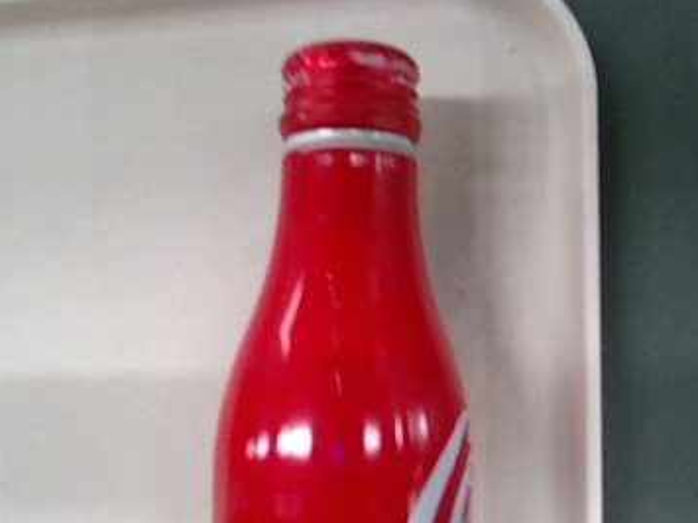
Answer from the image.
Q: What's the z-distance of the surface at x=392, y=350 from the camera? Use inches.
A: It's about 6 in away.
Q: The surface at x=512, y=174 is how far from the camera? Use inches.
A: It's 7 in away.
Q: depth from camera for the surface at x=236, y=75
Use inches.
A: 8 in or so.
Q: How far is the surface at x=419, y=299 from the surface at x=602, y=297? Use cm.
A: Estimated: 5 cm.
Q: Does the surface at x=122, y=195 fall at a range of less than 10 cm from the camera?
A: No
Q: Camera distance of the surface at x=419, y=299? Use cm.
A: Roughly 16 cm from the viewpoint.
